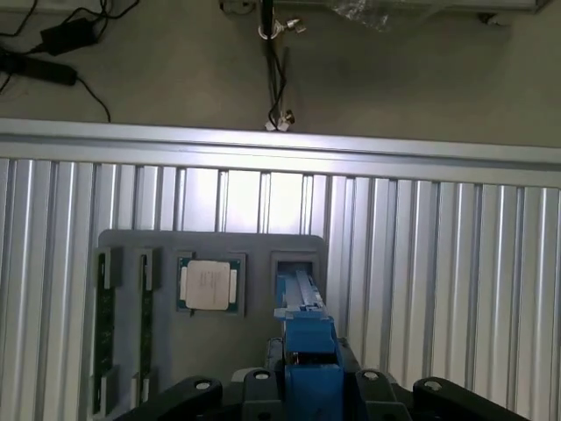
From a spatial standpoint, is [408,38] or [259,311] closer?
[259,311]

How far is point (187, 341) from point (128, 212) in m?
0.129

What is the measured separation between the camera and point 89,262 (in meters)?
0.318

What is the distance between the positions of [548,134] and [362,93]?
655 mm

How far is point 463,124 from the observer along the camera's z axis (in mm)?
1164

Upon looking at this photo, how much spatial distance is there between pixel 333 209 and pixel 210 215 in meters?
0.113

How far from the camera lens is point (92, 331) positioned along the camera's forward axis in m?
0.316

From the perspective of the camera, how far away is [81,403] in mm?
314

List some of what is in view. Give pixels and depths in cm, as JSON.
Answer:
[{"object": "square silver CPU chip", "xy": [209, 285], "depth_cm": 29.6}]

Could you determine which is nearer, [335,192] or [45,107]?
[335,192]

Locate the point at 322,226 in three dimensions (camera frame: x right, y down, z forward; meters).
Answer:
(0.039, 0.011, 0.319)

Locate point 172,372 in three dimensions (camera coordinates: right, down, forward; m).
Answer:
(-0.096, 0.141, 0.307)

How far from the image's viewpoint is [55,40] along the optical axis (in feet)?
3.736

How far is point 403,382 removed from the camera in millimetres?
315

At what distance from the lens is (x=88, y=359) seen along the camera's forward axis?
0.315 m

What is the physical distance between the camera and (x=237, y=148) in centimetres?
32.2

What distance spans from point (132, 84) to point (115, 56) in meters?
0.114
